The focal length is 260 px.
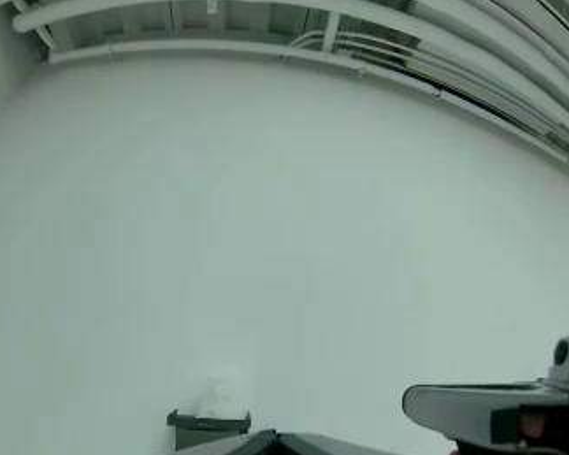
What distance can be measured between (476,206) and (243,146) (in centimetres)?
104.9

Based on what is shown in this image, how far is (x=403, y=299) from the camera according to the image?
0.798m

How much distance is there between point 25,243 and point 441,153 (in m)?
1.713

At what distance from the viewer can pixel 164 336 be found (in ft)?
1.953

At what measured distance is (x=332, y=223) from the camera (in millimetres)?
882

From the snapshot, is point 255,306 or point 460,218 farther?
point 460,218

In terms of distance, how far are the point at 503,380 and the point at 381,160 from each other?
38.31 inches

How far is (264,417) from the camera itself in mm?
541

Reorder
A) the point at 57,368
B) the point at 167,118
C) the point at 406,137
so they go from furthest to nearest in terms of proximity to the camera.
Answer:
the point at 406,137 > the point at 167,118 > the point at 57,368

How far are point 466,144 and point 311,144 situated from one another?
94.4cm

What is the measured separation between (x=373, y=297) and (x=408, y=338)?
0.170 m

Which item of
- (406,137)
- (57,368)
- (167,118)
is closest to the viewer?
(57,368)

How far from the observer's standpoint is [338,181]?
97.9 cm

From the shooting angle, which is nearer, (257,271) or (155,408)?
(155,408)

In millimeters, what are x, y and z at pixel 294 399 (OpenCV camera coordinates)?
(31, 434, 579)

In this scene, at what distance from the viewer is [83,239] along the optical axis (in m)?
0.675

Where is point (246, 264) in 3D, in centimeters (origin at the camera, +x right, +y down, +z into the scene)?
(-10.7, 10.3, 74.6)

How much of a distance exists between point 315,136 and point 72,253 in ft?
3.103

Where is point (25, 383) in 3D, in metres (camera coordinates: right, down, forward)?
(-0.695, 0.366, 0.432)

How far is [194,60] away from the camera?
1213 mm

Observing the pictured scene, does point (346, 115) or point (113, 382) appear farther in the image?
point (346, 115)

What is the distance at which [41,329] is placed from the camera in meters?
0.516

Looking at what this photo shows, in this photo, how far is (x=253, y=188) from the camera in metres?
0.885
